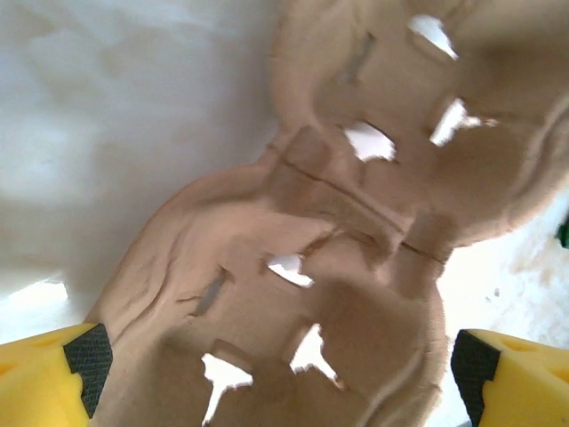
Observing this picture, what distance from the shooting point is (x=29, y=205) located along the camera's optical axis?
4.18 inches

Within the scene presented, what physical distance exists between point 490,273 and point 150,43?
0.276 metres

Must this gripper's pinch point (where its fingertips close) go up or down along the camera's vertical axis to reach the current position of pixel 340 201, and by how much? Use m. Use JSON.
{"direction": "up", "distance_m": 0.039}

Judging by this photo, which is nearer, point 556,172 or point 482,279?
point 556,172

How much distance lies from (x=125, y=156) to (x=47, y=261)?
0.043m

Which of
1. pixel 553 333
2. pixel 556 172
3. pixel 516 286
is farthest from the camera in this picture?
pixel 553 333

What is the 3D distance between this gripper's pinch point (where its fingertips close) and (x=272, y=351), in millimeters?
37

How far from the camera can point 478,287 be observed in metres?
0.265

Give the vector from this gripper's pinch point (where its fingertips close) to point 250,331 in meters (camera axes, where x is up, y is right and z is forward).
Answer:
(-0.008, -0.011, 0.035)

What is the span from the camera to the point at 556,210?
29.3 centimetres

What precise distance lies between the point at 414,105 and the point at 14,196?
0.450 feet

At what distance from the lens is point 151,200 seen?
4.89 inches

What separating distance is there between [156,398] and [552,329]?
43.2 cm

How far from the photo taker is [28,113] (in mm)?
99

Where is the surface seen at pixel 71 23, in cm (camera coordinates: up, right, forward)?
(5.5, -5.9, 9.8)

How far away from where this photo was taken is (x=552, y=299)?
0.350 metres

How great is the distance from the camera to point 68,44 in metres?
0.099

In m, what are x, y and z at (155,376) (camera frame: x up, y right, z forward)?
(-0.057, -0.044, 0.123)

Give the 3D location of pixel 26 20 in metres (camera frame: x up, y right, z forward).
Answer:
(0.053, -0.068, 0.093)

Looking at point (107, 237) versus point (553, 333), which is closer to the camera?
point (107, 237)

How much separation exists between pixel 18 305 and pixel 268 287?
0.082m

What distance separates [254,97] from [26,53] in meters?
0.071

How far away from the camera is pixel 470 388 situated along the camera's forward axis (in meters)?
0.087

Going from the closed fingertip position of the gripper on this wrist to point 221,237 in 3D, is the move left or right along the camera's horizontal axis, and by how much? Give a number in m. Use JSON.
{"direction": "left", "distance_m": 0.020}

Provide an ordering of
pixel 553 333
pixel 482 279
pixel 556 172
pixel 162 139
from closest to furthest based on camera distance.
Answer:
pixel 556 172 < pixel 162 139 < pixel 482 279 < pixel 553 333

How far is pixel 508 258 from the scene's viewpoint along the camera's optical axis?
0.276 meters
